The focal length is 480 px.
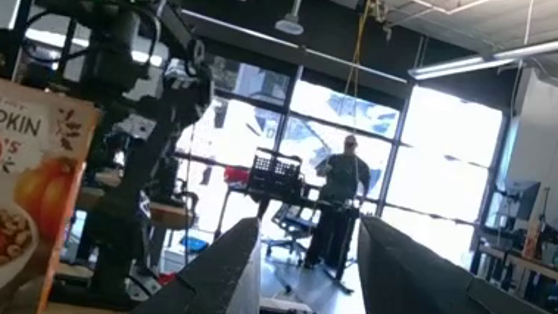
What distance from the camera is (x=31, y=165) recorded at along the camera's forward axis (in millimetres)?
493

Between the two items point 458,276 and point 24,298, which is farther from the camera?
point 24,298

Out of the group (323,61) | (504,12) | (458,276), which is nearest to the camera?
(458,276)

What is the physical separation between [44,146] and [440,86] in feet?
17.151

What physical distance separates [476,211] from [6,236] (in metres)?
5.366

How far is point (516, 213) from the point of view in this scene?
4.633 meters

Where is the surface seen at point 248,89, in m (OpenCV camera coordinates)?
(-0.320, -0.697, 4.967)

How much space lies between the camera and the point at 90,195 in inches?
27.50

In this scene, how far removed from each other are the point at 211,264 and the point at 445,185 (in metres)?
5.496

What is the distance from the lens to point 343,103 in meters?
5.155

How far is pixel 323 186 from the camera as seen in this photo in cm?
477.5

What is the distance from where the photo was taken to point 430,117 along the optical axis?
525.8 cm

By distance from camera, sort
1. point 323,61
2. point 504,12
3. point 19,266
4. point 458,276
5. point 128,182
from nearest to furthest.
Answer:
point 458,276
point 19,266
point 128,182
point 504,12
point 323,61

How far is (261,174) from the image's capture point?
471.7 centimetres

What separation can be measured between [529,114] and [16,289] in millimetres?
5489

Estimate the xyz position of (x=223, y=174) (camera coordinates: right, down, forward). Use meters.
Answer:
(-0.567, 0.181, 4.858)

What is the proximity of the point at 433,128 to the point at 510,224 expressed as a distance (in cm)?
127.5

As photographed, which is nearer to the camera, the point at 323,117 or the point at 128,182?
the point at 128,182

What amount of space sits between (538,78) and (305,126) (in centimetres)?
254.5

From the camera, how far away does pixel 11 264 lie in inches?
20.23

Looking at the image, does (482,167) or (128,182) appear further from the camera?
(482,167)

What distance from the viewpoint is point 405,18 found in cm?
491.3

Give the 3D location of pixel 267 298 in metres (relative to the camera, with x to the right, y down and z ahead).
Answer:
(-0.024, 0.288, 0.970)
